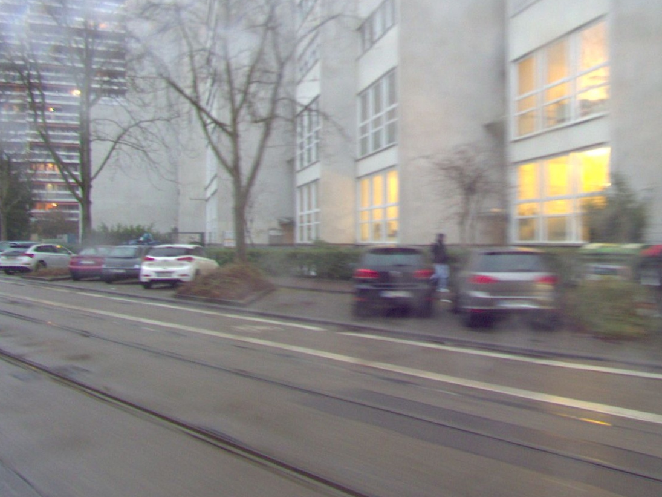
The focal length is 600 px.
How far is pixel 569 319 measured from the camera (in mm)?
11031

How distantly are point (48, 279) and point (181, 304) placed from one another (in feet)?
40.4

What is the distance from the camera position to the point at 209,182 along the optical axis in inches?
1594

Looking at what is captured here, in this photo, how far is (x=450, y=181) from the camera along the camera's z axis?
22657 millimetres

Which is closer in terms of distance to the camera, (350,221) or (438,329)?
(438,329)

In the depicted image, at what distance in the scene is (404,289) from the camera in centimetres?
1191

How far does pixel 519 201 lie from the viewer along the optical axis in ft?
70.0

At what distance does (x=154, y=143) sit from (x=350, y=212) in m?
27.8

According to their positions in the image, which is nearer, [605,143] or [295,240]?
[605,143]

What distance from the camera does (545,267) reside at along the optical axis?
995 cm

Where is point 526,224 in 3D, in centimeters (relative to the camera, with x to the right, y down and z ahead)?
(788, -93, 2346)

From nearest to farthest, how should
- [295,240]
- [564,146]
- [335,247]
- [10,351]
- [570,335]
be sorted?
[10,351], [570,335], [564,146], [335,247], [295,240]

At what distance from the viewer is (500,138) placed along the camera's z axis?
2326 centimetres

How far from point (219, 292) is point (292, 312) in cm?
289

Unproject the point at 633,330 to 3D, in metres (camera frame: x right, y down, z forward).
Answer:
(4.66, 1.24, 8.83)

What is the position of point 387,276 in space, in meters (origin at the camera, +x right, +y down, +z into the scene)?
(1.14, 0.55, 11.98)

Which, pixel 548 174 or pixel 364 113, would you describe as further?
pixel 364 113

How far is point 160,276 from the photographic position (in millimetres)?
20351

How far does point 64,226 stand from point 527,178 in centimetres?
6850

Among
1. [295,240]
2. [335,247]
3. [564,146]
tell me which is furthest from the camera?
[295,240]

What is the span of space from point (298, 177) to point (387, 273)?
20.5m

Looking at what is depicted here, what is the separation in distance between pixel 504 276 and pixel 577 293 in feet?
10.5

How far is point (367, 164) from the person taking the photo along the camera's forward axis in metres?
25.9
